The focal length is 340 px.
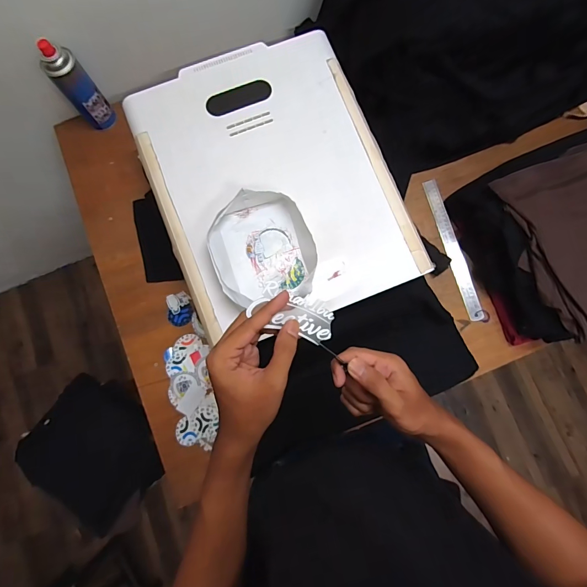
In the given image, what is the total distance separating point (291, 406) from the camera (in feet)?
2.39

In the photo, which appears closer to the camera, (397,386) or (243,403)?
(243,403)

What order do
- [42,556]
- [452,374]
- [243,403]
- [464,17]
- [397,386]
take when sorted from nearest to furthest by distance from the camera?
[243,403], [397,386], [464,17], [452,374], [42,556]

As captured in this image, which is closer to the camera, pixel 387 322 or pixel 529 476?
pixel 387 322

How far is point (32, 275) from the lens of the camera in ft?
5.06

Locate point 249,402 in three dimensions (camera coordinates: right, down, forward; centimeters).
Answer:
(-4.1, 10.1, 31.7)

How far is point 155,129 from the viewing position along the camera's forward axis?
61.5cm

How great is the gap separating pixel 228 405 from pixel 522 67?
2.641 ft

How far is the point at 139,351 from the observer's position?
704 millimetres

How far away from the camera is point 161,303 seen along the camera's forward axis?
2.392ft

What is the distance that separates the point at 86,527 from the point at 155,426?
416 millimetres

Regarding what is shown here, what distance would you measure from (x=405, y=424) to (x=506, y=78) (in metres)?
0.70

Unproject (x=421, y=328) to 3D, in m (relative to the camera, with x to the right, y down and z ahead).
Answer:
(0.254, 0.069, 0.677)

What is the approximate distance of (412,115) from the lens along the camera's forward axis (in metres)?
0.68

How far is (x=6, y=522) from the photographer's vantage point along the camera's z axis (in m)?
1.38

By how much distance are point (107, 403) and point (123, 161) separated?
0.62 metres

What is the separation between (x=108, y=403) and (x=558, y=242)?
3.632ft

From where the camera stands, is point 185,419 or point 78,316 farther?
point 78,316

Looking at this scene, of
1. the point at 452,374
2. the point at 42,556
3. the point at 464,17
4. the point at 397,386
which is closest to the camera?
the point at 397,386

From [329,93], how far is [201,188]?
0.29 meters

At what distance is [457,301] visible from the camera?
2.419 feet

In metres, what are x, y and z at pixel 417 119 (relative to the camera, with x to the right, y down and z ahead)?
(0.249, -0.347, 0.683)

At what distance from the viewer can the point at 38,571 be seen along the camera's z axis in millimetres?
1341
